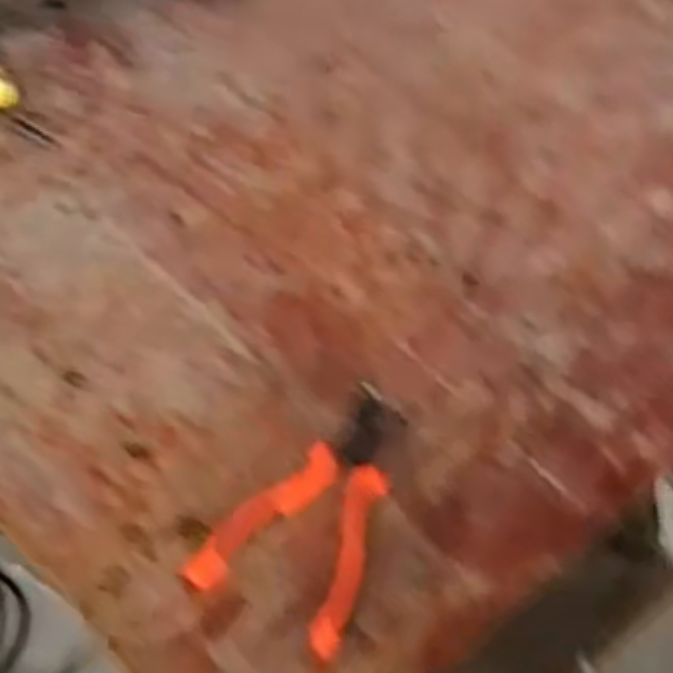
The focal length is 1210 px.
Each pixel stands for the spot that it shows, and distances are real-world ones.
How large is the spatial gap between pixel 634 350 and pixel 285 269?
0.790ft

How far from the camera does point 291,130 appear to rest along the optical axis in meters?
0.923

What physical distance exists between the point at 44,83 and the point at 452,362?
0.373m

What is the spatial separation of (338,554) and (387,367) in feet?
0.489

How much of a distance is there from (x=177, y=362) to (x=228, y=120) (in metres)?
0.215

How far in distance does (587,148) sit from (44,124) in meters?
0.394

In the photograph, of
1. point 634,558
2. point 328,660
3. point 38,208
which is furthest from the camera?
point 38,208

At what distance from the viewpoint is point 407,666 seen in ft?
2.172

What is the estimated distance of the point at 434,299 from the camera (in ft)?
2.737

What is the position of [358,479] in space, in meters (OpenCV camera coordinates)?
(0.013, 0.085, 0.714)

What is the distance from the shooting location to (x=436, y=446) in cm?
76.6

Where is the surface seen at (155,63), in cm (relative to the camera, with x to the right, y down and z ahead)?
(-13.6, -20.1, 95.1)

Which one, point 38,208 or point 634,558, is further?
point 38,208

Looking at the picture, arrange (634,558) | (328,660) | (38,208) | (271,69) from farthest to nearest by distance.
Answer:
(271,69), (38,208), (634,558), (328,660)

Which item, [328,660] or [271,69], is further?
[271,69]

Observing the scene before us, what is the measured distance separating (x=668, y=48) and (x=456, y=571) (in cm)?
49.7

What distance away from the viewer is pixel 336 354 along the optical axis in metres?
0.803

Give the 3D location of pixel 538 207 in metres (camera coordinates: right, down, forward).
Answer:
(0.142, -0.088, 0.881)

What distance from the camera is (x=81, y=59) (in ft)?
3.099

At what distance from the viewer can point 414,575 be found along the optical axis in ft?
2.340

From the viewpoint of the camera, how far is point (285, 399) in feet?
2.543

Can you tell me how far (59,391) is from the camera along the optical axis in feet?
2.553
